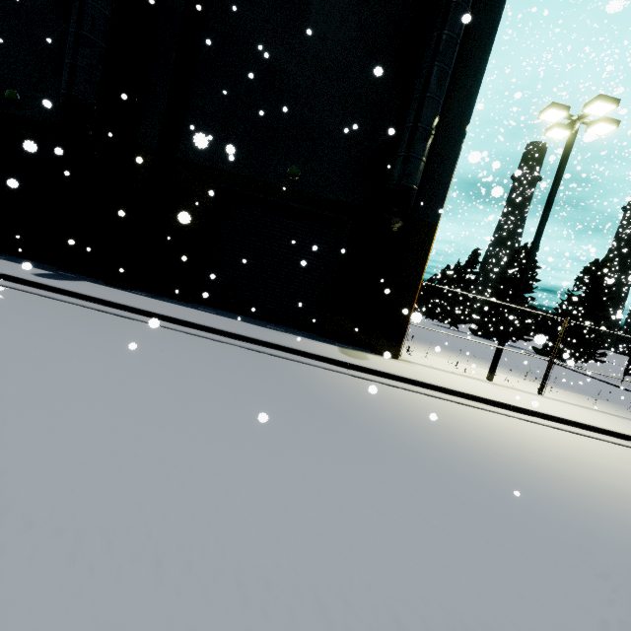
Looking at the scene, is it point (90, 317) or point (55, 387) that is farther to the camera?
point (90, 317)

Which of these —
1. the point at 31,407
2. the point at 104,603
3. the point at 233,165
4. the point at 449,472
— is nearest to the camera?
the point at 104,603

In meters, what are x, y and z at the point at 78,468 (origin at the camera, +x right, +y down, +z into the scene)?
(-2.36, 1.53, 3.14)

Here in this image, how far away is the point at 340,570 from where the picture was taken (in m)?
2.78

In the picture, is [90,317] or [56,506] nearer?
[56,506]

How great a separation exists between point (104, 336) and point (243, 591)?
631cm

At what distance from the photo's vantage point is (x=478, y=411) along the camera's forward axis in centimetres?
870

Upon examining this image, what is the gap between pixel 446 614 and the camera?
263 centimetres

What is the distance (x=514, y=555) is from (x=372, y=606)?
2.05 meters

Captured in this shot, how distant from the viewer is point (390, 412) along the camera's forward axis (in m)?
6.87

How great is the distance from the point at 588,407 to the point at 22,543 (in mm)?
15945

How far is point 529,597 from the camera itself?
3012 mm

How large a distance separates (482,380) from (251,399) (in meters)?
9.75

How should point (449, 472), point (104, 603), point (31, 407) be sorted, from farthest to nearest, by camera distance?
1. point (449, 472)
2. point (31, 407)
3. point (104, 603)

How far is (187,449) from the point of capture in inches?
152

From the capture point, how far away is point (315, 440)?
4867 millimetres

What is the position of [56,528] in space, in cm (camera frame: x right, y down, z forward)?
(-204, 168, 249)

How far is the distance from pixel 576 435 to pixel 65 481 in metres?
11.5

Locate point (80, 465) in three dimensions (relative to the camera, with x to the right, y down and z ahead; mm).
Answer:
(-2379, 1521, 3191)

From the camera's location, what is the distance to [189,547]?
2619mm

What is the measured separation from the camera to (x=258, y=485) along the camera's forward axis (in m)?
3.57

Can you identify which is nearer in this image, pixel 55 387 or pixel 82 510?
pixel 82 510

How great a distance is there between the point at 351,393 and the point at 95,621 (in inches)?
231
